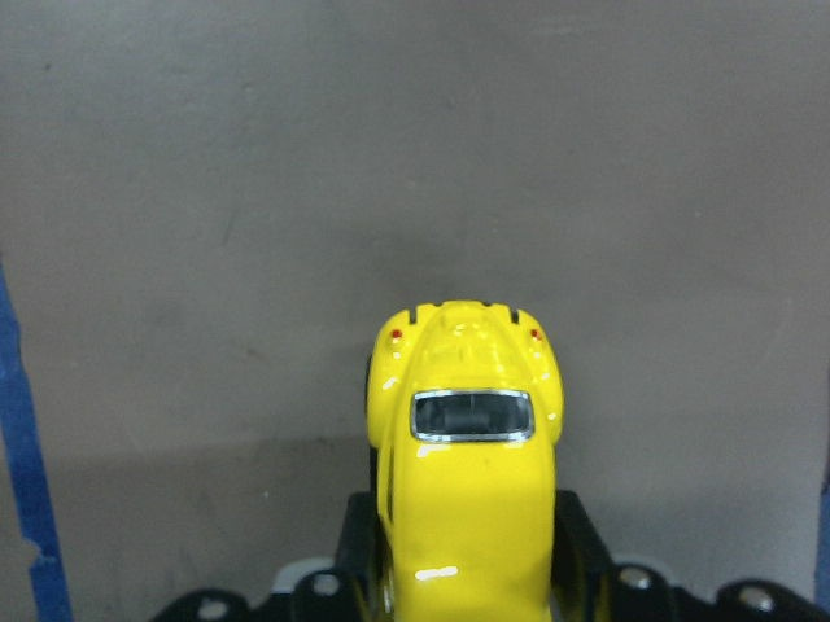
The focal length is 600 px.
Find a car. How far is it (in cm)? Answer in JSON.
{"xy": [464, 402], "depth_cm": 13.4}
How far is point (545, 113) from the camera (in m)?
0.16
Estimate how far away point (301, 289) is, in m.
0.17
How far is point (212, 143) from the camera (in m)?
0.16
